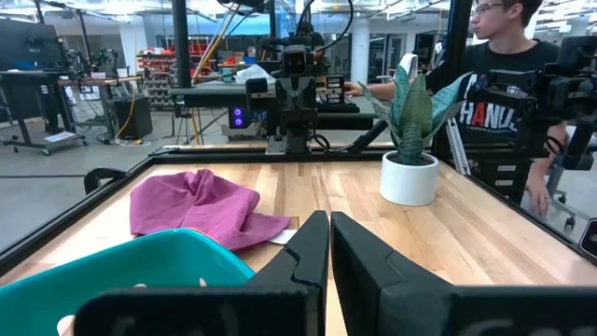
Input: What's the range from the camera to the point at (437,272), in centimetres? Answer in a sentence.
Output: From where the picture was taken, the point at (437,272) is about 39.4 centimetres away.
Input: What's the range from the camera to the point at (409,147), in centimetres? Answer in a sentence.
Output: From where the picture was taken, the point at (409,147) is about 54.2 centimetres away.
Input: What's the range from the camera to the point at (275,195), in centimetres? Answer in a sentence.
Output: From where the picture was taken, the point at (275,195) is about 60.5 centimetres away.
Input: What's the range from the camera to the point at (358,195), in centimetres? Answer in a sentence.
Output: From where the picture was taken, the point at (358,195) is about 59.6 centimetres away.
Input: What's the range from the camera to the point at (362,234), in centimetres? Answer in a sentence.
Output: From where the picture was taken, the point at (362,234) is about 8.4 centimetres away.
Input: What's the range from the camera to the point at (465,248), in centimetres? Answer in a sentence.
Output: From where the picture was taken, the point at (465,248) is about 43.7 centimetres away.
